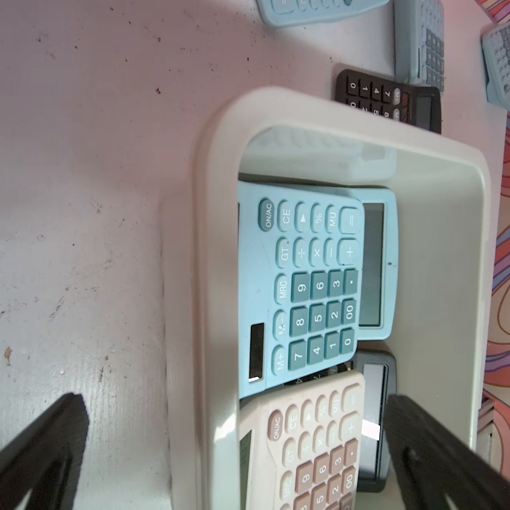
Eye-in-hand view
The black calculator at (406,103): how far in front of the fingers, along the direction the hand points?
1: 110.1 centimetres
2: 31.5 centimetres
3: 58.9 centimetres
2

Distance from the end of the fingers to the cream calculator at (301,423), please.
1: 21.6 centimetres
2: 3.9 centimetres
3: 12.2 centimetres
4: 7.0 centimetres
3

Shift the hand to face the black calculator at (406,103): how much over and up or down?
1: right 18.6 centimetres, down 8.1 centimetres
2: right 18.6 centimetres, up 8.1 centimetres
3: left 18.6 centimetres, up 8.1 centimetres
4: left 18.6 centimetres, down 8.1 centimetres
2

